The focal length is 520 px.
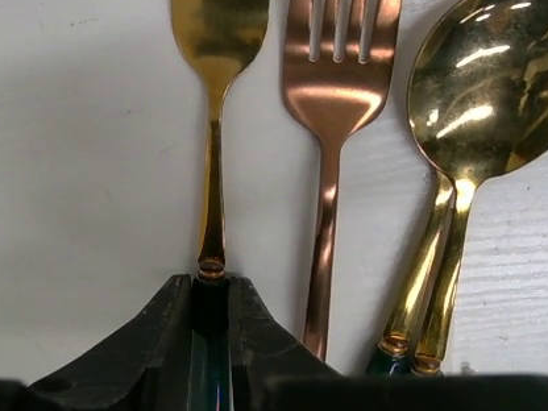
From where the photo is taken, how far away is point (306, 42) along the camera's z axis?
0.126m

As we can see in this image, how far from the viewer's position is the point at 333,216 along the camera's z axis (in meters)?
0.138

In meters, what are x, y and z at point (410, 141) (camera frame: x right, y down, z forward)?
(0.035, -0.016, 0.137)

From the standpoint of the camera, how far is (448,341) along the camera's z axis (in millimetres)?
154

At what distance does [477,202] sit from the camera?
14.1cm

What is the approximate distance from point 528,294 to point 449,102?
0.063 metres

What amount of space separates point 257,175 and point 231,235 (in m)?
0.019

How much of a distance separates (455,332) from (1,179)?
0.138 m

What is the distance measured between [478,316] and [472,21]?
81 millimetres

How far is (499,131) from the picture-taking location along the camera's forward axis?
12.7 centimetres

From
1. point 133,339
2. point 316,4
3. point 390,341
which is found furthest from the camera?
point 390,341

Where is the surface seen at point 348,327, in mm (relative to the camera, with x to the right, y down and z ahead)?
(22, 36, 153)

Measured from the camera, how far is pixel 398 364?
148 mm

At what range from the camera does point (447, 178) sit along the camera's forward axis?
137mm

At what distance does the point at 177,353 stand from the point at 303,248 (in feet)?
0.176

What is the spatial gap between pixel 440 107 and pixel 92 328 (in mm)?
117

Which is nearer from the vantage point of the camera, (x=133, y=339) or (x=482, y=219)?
(x=133, y=339)

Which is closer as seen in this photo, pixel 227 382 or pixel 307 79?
pixel 307 79

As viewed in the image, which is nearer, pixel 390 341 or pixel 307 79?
pixel 307 79

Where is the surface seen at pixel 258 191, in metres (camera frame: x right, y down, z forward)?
(-0.004, -0.004, 0.141)

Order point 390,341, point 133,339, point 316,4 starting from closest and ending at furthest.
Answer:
point 133,339 < point 316,4 < point 390,341

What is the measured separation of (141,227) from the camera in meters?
0.145

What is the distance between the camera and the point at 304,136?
0.136 meters
